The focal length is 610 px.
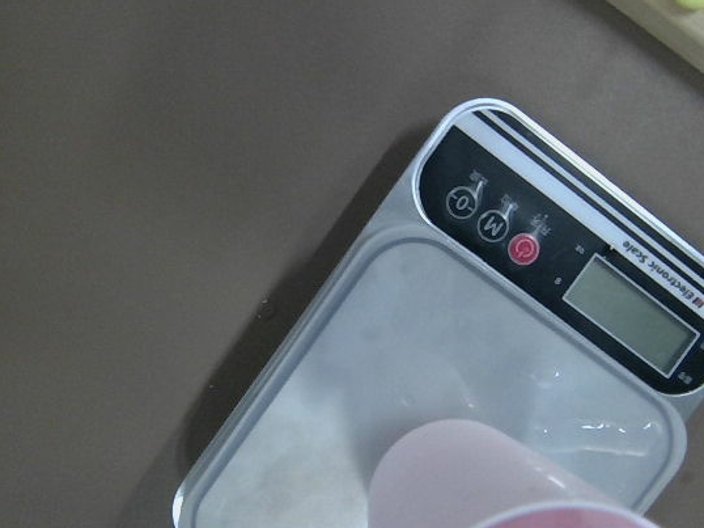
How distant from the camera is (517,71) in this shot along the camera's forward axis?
0.791 feet

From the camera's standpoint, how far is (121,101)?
0.229m

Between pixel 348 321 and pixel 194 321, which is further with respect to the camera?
pixel 194 321

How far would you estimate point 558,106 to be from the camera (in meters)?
0.244

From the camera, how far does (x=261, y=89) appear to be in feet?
0.766

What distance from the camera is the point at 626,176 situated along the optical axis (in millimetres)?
249

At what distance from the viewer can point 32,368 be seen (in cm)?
23.6

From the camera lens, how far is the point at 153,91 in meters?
0.230

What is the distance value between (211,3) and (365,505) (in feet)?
0.631

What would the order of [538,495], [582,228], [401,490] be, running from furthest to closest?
[582,228]
[401,490]
[538,495]

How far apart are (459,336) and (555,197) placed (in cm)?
6.4

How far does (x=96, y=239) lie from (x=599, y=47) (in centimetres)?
21.0

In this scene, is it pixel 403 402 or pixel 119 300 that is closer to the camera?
pixel 403 402

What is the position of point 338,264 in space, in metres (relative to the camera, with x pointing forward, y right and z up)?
(0.220, -0.005, 0.000)

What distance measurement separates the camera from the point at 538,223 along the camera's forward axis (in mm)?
227

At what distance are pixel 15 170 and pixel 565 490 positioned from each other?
0.717 ft

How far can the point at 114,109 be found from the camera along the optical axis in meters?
0.229

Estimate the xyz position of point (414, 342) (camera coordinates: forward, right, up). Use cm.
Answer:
(21.1, 2.2, -2.7)

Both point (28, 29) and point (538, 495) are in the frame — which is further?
point (28, 29)

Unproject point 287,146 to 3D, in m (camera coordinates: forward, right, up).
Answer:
(0.236, -0.025, 0.046)

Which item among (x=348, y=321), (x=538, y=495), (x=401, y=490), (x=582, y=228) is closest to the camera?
(x=538, y=495)

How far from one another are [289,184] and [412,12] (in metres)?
0.080

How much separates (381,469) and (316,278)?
0.078 m
